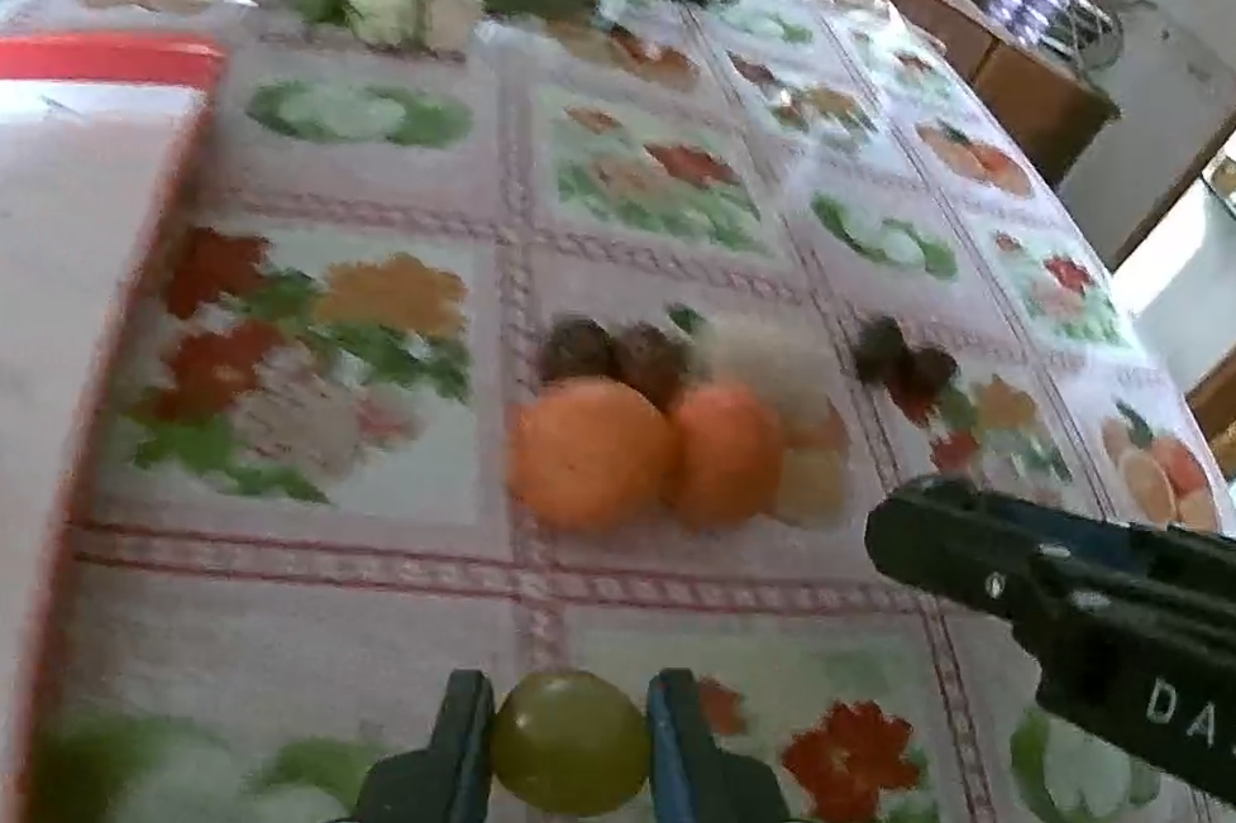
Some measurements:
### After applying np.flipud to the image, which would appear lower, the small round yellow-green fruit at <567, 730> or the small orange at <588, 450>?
The small orange.

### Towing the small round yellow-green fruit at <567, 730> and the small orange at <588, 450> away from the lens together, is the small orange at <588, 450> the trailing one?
No.

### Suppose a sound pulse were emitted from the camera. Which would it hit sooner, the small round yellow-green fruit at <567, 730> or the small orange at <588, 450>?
The small round yellow-green fruit.

